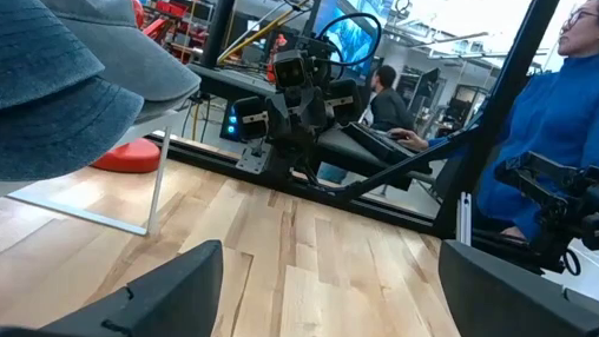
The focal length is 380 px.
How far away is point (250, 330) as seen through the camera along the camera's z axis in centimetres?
31.8

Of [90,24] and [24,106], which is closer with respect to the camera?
[24,106]

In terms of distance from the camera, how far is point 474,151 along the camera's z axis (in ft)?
2.438

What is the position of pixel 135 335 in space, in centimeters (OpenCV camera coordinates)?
(-2.6, 2.7, 6.0)

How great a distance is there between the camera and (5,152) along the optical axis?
0.179 metres

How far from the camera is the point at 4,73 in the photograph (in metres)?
0.180

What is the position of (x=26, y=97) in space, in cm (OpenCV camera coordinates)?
(-13.1, -3.4, 18.3)

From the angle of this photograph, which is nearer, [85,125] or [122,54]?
[85,125]

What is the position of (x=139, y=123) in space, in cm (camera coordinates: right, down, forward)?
(-13.5, -3.8, 32.4)

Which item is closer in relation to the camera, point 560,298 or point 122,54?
point 560,298

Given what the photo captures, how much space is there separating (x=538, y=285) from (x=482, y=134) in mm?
729

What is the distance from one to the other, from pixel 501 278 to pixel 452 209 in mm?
754

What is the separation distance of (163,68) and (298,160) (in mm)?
402

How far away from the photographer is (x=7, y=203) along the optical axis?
39.7 cm

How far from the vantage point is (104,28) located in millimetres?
316

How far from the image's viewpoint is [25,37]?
0.623 feet

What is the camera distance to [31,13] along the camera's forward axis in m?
0.195

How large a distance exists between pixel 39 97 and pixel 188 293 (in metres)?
0.161

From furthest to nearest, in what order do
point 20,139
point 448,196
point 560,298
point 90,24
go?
point 448,196 → point 90,24 → point 20,139 → point 560,298

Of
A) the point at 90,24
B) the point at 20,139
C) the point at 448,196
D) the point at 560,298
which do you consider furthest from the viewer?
the point at 448,196

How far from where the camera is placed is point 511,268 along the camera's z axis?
83 mm

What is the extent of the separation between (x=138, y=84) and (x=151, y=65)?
25 millimetres

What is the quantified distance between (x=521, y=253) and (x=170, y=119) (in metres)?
0.729
